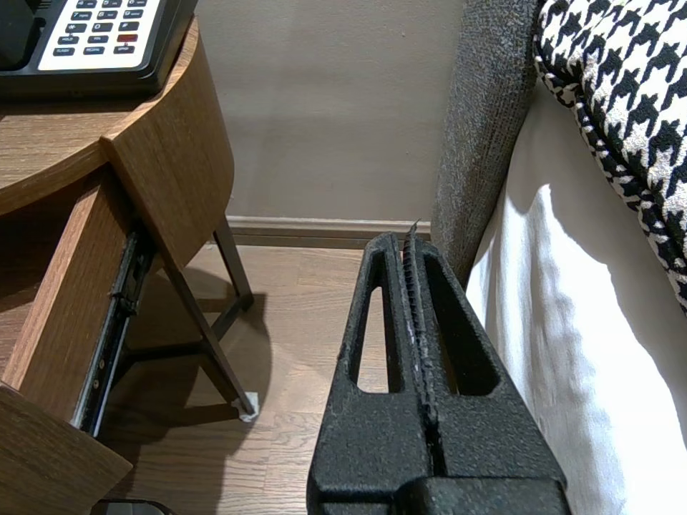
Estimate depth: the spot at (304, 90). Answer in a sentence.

From the lens, the spot at (304, 90) is about 749 millimeters away.

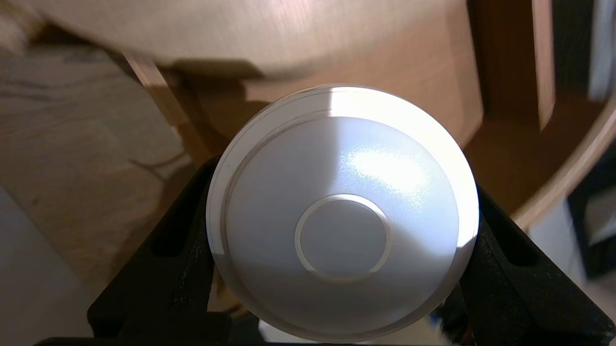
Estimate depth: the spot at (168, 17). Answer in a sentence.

From the lens, the spot at (168, 17) is about 168 millimeters away.

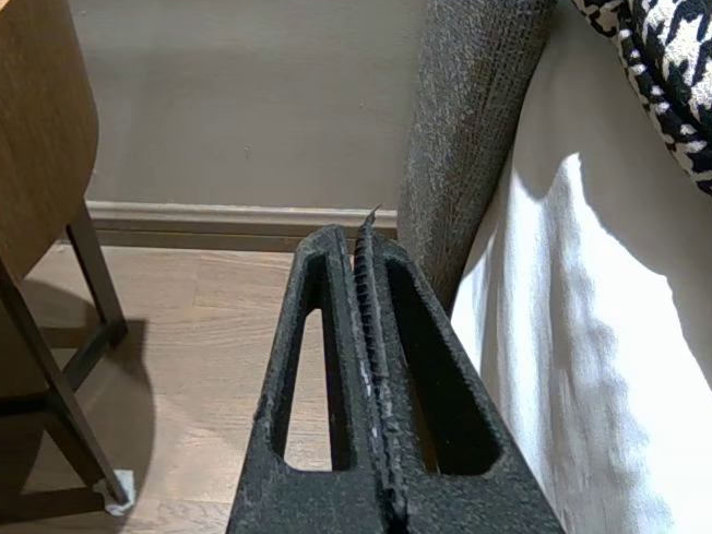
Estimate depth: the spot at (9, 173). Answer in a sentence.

From the lens, the spot at (9, 173) is about 387 millimeters away.

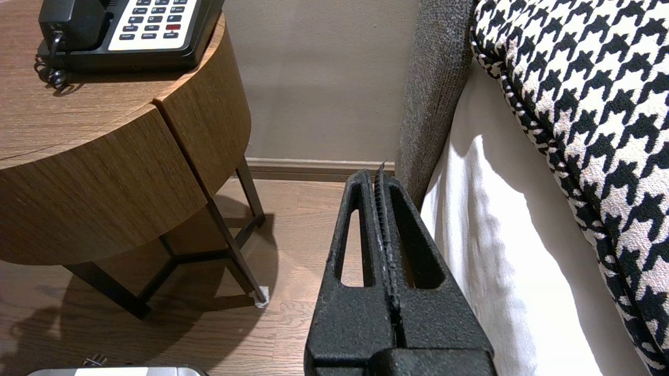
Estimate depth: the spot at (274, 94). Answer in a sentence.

From the lens, the spot at (274, 94) is about 824 millimeters away.

